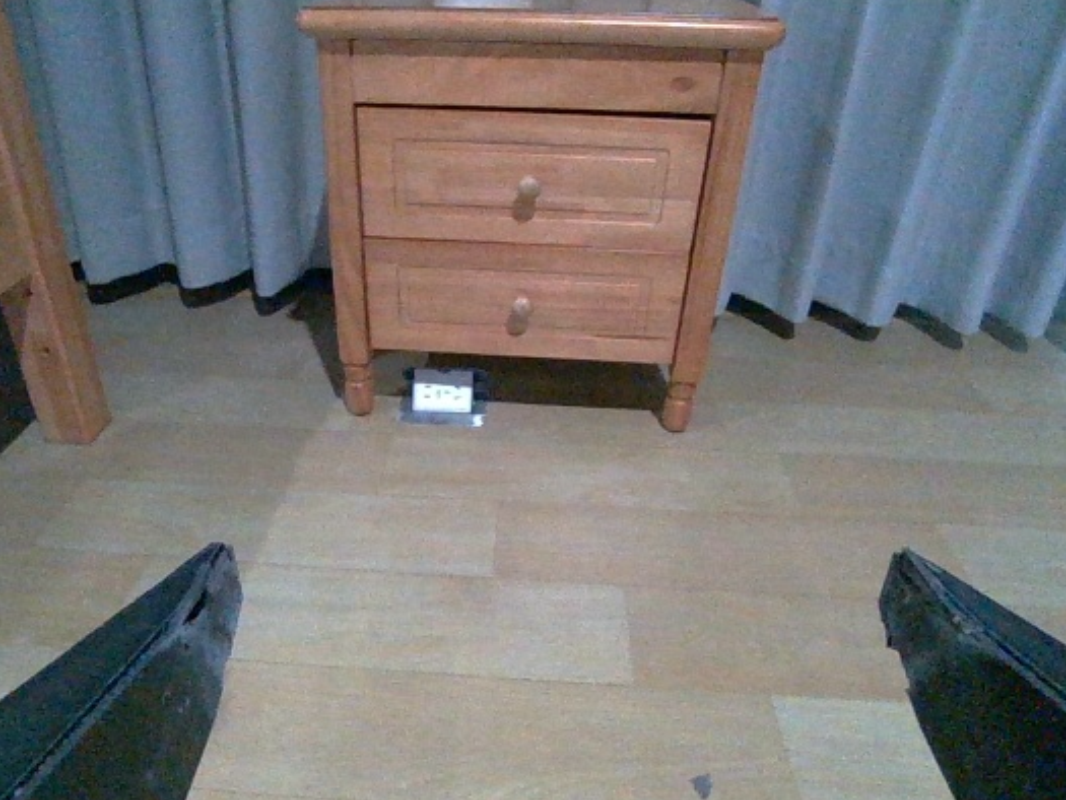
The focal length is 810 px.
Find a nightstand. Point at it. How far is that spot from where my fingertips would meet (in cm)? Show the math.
Where the fingertips would meet: pixel (555, 580), depth ≈ 10.2 cm
Nightstand: pixel (537, 149), depth ≈ 87.1 cm
Forward = object depth - fingertip depth = 87.1 - 10.2 = 76.9 cm
Right of the fingertips ≈ 4.8 cm
Down from the fingertips ≈ -30.1 cm
Total distance = √(forward² + right² + down²) = √(76.9² + 4.8² + (-30.1)²) = 82.7 cm
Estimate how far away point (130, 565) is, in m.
0.835
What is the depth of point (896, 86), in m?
1.101
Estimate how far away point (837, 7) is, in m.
1.055
